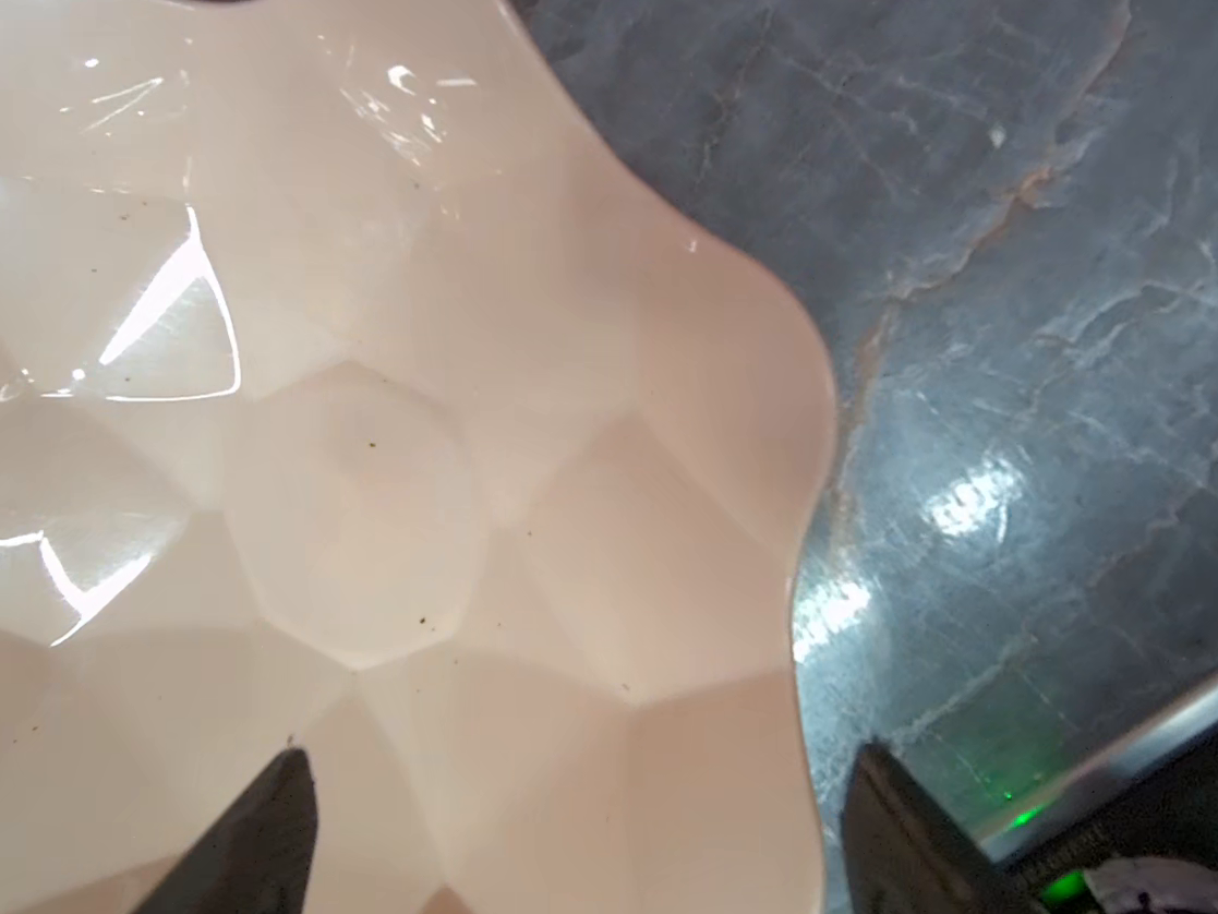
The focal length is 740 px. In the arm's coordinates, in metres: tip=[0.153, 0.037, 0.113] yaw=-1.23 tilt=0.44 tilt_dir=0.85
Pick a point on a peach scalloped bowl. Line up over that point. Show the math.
Peach scalloped bowl: at (290, 419)
Going straight down, the gripper lands at: (641, 579)
Error right in the picture ~ -0.102 m
Error up in the picture ~ 0.030 m
Picture right, in the arm's axes = (cos(yaw), sin(yaw)) = (cos(-1.23), sin(-1.23)) = (0.334, -0.942)
Picture up, in the arm's axes = (-sin(yaw), cos(yaw)) = (0.942, 0.334)
Move = error right * picture right + error up * picture up = -0.102 * (0.334, -0.942) + 0.030 * (0.942, 0.334) = (-0.006, 0.106) m
Goal = tip + move = (0.153, 0.037) + (-0.006, 0.106) = (0.147, 0.143) m
Length of the move = sqrt((-0.006)**2 + 0.106**2) = 0.106 m
Lined up already (within 0.02 m)? 0.106 >= 0.02, so no
